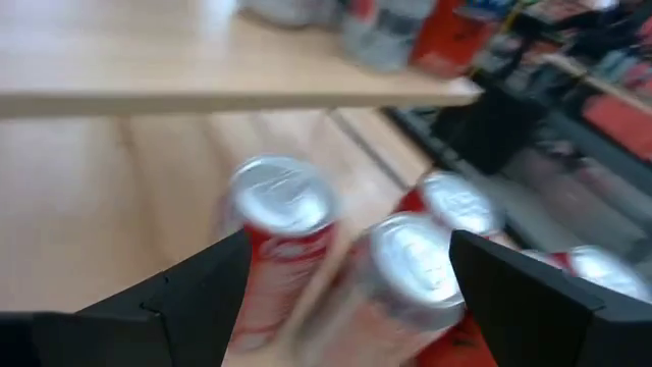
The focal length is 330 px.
**Measure the sideways offset of the red can located at <592, 264> from the jaws. Answer in a sentence.**
The side-to-side move that centers the gripper on the red can located at <592, 264> is 16.4 cm right.

**Describe the move, relative to the hand, that would put the fingertips at the silver can located at <381, 21>. Answer in a sentence.**
I can touch the silver can located at <381, 21> with my fingertips by moving 3.1 cm right, 8.2 cm up and 16.7 cm forward.

**Robot self-check: advance 4.9 cm in gripper direction; still short of the red can located at <592, 264>? Answer yes or no.**
Yes.

**Compute the up-down displacement of the red can located at <592, 264> from the gripper's pointing axis in the gripper's frame. Answer in a sentence.**
Looking through the wrist camera, the vertical separation between the gripper's forward line and the red can located at <592, 264> is 6.7 cm down.

